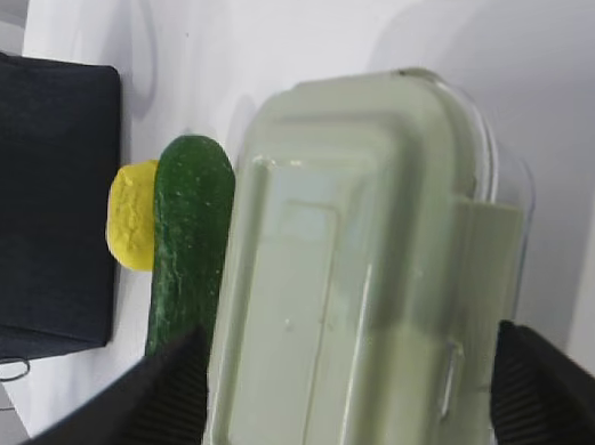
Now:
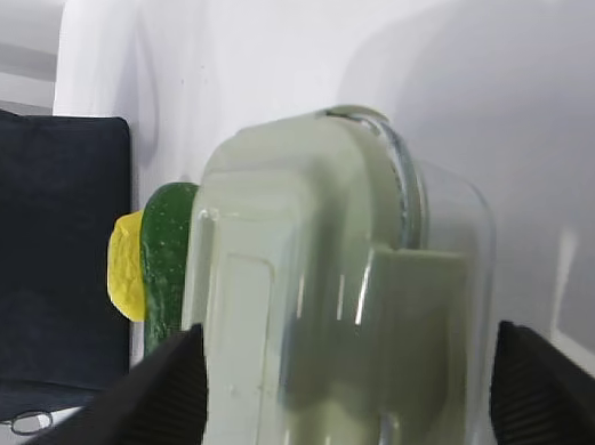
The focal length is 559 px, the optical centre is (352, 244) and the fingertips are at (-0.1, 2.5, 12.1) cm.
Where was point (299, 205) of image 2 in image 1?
[378, 157]
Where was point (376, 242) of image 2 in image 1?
[456, 193]
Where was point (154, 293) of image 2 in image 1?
[167, 242]
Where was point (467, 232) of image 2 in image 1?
[514, 192]
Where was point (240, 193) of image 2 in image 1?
[304, 143]
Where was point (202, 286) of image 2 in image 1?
[252, 230]
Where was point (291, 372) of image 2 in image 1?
[360, 306]
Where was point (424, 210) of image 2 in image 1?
[495, 166]
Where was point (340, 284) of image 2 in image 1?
[419, 230]
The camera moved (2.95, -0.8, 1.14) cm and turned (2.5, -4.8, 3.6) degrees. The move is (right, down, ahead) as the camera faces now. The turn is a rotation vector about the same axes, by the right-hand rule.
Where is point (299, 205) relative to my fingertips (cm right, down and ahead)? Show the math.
In image 1: (378, 157)
Lens distortion: small
With the camera's turn undone = (378, 157) rotated by (-2.5, 4.8, -3.6) degrees = (420, 178)
Shift in x = 420 − 299 = 121 px
Pixels from centre = 420 − 352 = 68 px
Depth = (focal length × move right − pixels from centre × move ahead) ÷ shift = (559 × 2.95 − 68 × 1.14) ÷ 121 = (1649.05 − 77.52) ÷ 121 = 1571.53 ÷ 121 = 13.0 cm
Right of the camera = (x − centre x) × depth ÷ focal length = (299 − 352) × 13.0 ÷ 559 = -1.2 cm
Down from the camera = (y − centre y) × depth ÷ focal length = (205 − 244) × 13.0 ÷ 559 = -0.9 cm
Offset = (right, down, depth) − fingertips = (-1.2, -0.9, 13.0) − (-0.1, 2.5, 12.1) = (-1.1, -3.4, 0.9) cm
Between the fingers? no
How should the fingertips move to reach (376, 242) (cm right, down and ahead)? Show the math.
In image 1: (456, 193)
Lens distortion: small
With the camera's turn undone = (456, 193) rotated by (-2.5, 4.8, -3.6) degrees = (502, 209)
Shift in x = 502 − 376 = 126 px
Pixels from centre = 502 − 352 = 150 px
Depth = (focal length × move right − pixels from centre × move ahead) ÷ shift = (559 × 2.95 − 150 × 1.14) ÷ 126 = (1649.05 − 171) ÷ 126 = 1478.05 ÷ 126 = 11.7 cm
Right of the camera = (x − centre x) × depth ÷ focal length = (376 − 352) × 11.7 ÷ 559 = 0.5 cm
Down from the camera = (y − centre y) × depth ÷ focal length = (242 − 244) × 11.7 ÷ 559 = 0.0 cm
Offset = (right, down, depth) − fingertips = (0.5, 0.0, 11.7) − (-0.1, 2.5, 12.1) = (0.6, -2.5, -0.4) cm
Between the fingers? no
